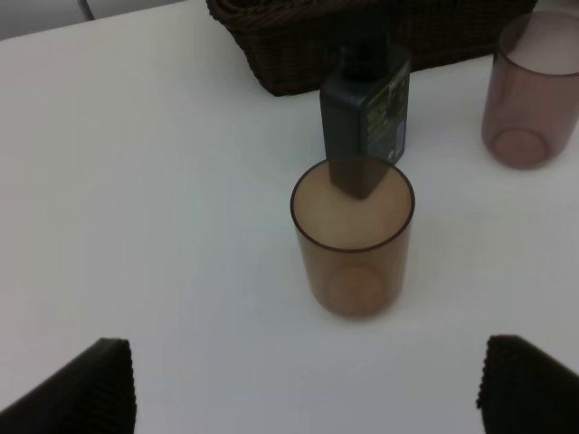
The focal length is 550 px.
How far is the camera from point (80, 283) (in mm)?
417

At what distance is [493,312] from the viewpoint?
1.202 ft

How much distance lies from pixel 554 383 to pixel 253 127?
1.384ft

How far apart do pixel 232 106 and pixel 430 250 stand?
0.229 metres

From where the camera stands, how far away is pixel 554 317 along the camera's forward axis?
1.179 ft

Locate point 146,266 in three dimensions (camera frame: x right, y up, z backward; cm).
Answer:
(-10.8, -3.9, -41.9)

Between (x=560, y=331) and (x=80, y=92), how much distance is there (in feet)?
1.526

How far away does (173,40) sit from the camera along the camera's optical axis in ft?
1.892

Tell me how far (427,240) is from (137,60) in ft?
1.149

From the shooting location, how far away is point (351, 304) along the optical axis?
0.350m

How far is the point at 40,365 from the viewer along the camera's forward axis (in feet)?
1.253

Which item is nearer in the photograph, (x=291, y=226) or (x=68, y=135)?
(x=291, y=226)

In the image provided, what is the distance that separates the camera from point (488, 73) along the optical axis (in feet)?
1.623

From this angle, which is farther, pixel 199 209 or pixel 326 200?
pixel 199 209

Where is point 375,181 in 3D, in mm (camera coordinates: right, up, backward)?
(53, 20, -336)

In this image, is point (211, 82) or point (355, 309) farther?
point (211, 82)

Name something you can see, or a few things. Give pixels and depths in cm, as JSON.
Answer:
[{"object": "dark brown basket", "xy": [298, 54], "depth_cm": 46.3}, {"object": "dark green pump bottle", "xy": [366, 112], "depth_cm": 36.0}]

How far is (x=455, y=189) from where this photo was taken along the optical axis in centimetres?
42.7
